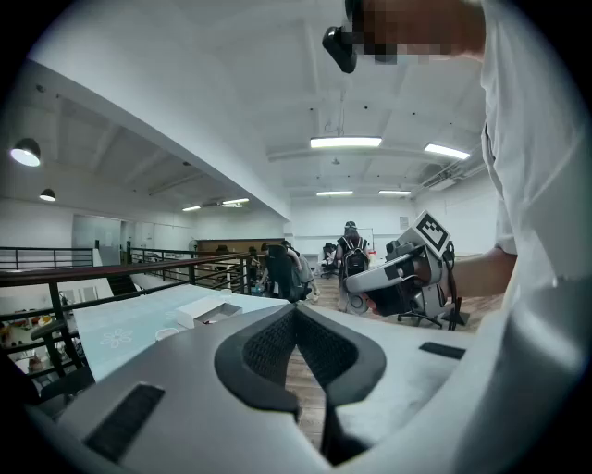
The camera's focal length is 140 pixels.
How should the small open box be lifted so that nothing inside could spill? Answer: Keep it level and upright
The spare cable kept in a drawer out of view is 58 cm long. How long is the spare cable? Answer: 58 cm
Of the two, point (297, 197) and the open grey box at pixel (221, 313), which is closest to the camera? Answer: The open grey box at pixel (221, 313).
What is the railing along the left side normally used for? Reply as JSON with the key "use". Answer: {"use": "stopping people from falling over the edge"}
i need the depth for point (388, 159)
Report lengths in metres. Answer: 3.38 m.
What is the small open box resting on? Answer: The light blue tabletop
